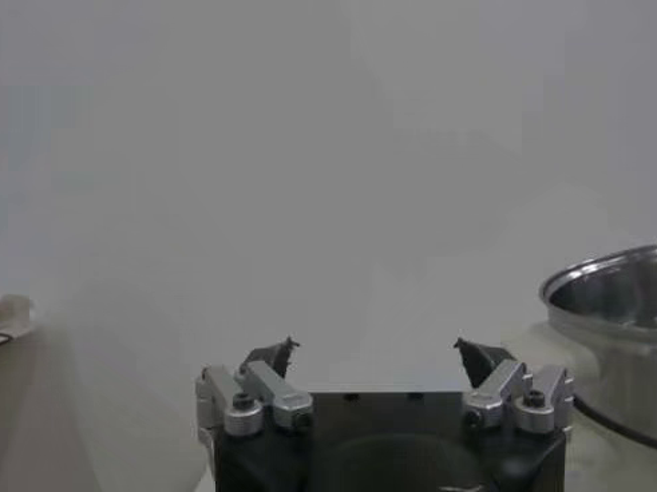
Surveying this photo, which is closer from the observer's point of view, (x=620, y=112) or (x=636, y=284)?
(x=636, y=284)

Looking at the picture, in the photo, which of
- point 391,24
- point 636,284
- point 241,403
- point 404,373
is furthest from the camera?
point 404,373

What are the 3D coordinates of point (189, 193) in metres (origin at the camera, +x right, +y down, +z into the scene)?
(-0.194, -0.074, 0.629)

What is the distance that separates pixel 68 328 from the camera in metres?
0.66

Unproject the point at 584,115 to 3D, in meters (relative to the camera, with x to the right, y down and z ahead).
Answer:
(0.364, -0.185, 0.603)

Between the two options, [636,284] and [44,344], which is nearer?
[636,284]

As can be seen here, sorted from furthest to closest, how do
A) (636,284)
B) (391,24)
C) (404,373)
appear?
1. (404,373)
2. (391,24)
3. (636,284)

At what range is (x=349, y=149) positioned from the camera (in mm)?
617

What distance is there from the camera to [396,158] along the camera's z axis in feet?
2.03

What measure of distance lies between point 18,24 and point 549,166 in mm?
748

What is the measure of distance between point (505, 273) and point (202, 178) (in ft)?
1.50

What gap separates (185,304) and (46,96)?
1.105ft

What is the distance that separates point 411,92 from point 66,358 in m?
0.63

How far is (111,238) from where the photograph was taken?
639mm

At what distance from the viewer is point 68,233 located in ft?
2.09

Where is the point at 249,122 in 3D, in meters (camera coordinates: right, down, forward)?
(-0.108, -0.170, 0.614)

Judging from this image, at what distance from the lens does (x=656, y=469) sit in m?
0.25

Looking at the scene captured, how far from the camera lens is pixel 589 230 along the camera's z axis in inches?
24.63

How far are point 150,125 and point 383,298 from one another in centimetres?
40.7

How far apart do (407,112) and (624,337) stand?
0.44 m

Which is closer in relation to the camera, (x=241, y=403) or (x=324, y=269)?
(x=241, y=403)

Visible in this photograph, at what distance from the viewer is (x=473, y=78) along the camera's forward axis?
60.1cm

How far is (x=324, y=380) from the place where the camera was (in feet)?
2.20
